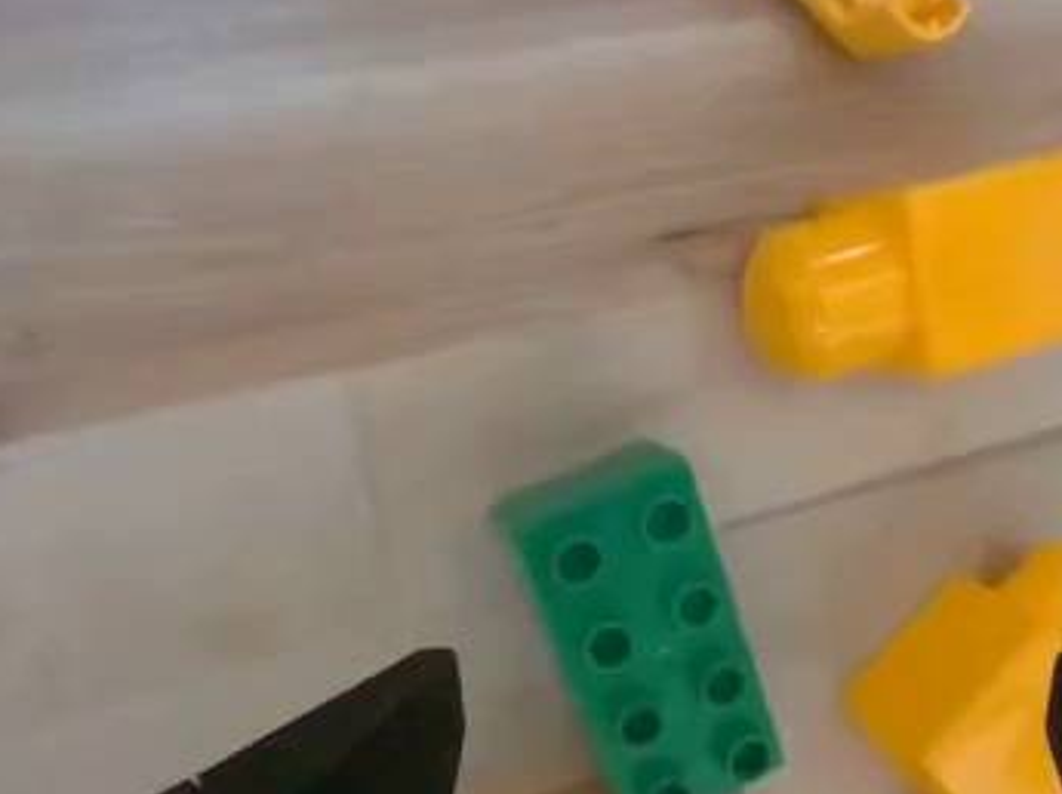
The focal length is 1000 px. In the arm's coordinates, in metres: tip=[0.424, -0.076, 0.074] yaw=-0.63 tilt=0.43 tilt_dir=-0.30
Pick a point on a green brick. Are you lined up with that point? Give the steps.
Green brick: at (604, 527)
Spot straight below the gripper: (596, 573)
Error right in the image ≈ 0.002 m
Error up in the image ≈ 0.008 m
Image right, in the arm's axes = (cos(yaw), sin(yaw)) = (cos(-0.63), sin(-0.63)) = (0.808, -0.589)
Image up, in the arm's axes = (-sin(yaw), cos(yaw)) = (0.589, 0.808)
Move = error right * image right + error up * image up = 0.002 * (0.808, -0.589) + 0.008 * (0.589, 0.808) = (0.006, 0.005) m
New position = tip + move = (0.424, -0.076) + (0.006, 0.005) = (0.430, -0.071) m
Distance to move = sqrt(0.006^2 + 0.005^2) = 0.008 m
Lined up (within 0.02 m)? 0.008 < 0.02, so yes
